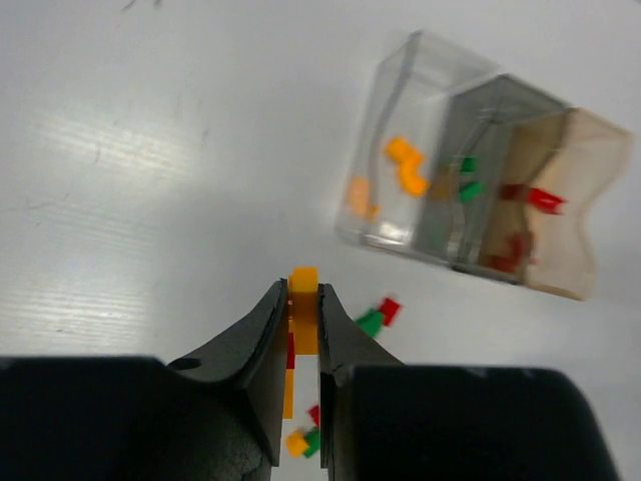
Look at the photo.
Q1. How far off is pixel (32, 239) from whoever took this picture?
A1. 0.273 m.

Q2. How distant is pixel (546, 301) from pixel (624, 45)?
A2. 0.293 m.

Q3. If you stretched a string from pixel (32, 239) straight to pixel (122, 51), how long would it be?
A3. 0.148 m.

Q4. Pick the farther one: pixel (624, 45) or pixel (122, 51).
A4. Pixel (624, 45).

